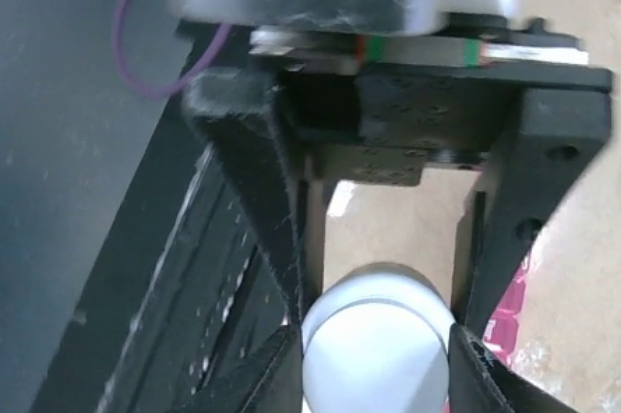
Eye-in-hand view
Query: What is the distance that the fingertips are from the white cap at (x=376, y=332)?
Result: 0.4 cm
